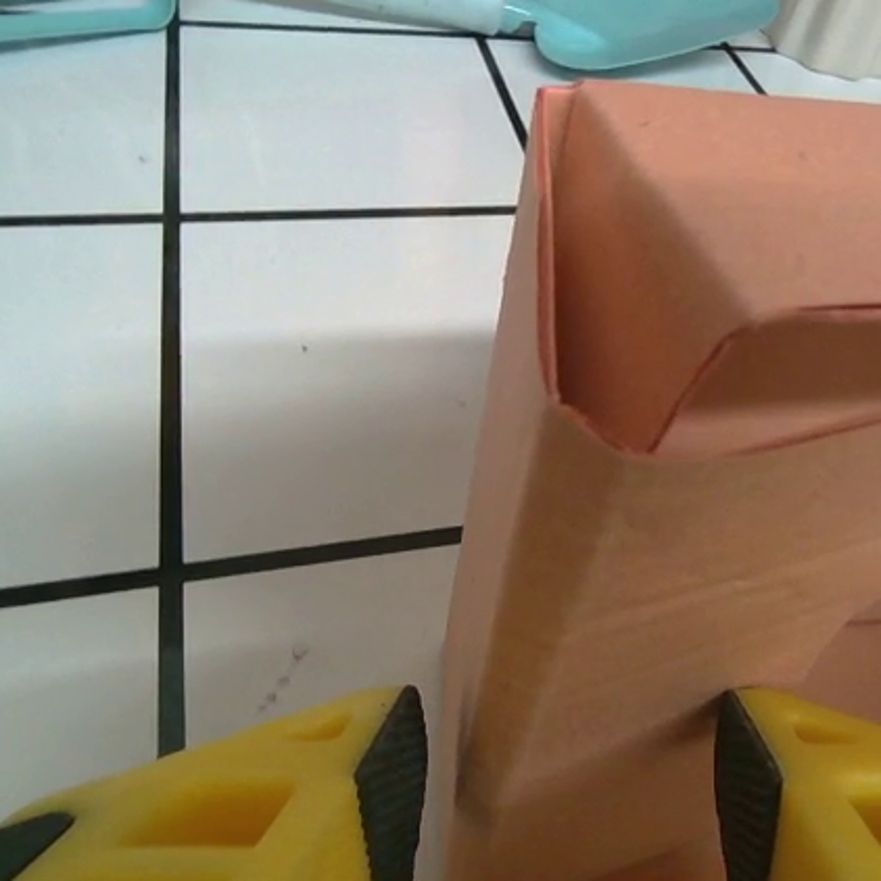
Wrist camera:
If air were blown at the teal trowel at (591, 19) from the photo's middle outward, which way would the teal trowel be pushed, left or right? Right
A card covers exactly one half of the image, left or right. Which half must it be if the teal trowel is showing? Left
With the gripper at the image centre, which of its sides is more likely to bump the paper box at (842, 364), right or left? Right
